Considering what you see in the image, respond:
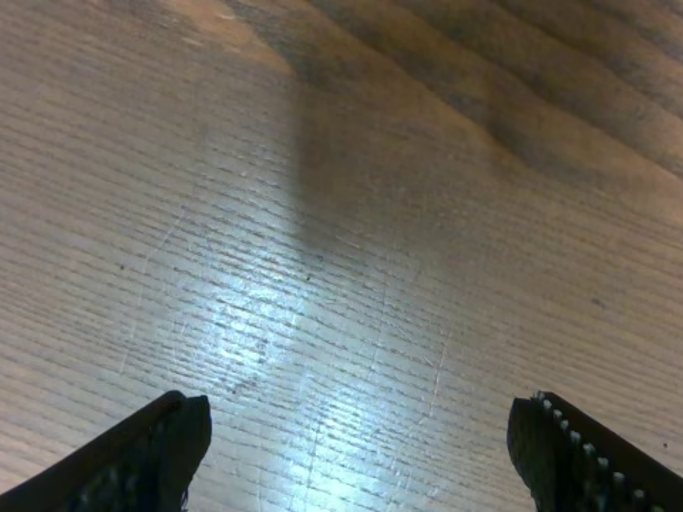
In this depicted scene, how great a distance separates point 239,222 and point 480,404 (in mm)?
110

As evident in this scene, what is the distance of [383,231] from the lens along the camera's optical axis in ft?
0.509

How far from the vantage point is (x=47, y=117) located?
151mm

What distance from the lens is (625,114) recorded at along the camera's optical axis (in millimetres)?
141

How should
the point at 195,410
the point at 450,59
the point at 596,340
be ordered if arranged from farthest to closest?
the point at 596,340 → the point at 450,59 → the point at 195,410

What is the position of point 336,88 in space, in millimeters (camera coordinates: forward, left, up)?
(144, 1, 52)

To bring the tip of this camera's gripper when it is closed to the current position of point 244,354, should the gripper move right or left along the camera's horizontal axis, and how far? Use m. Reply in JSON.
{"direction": "left", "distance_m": 0.039}

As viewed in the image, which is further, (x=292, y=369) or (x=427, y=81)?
(x=292, y=369)

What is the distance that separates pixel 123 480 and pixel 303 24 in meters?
0.127

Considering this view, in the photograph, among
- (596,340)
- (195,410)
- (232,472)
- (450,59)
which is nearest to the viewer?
(195,410)

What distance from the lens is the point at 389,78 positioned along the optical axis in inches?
5.61

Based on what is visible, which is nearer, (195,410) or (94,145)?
(195,410)

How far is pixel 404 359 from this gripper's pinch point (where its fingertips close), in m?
0.074

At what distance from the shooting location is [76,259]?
0.536 ft

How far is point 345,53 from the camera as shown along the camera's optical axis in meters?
0.142

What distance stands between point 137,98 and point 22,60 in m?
0.037

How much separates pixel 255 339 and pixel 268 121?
7.6 centimetres

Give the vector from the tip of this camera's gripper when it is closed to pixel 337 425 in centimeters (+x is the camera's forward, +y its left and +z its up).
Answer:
(8.0, 0.5, -3.1)

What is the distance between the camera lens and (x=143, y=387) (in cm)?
17.5

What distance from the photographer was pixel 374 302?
0.531ft

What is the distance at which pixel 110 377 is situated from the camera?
17.5 centimetres

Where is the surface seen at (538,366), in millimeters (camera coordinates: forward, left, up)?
(165, -72, -40)

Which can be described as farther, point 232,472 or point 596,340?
point 232,472

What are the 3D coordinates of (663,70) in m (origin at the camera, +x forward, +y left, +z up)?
(0.137, -0.100, 0.058)

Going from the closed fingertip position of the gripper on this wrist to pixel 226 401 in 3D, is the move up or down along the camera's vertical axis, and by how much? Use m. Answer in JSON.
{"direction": "down", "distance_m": 0.021}

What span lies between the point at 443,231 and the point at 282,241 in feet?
0.178

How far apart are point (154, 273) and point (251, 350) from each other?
0.043 m
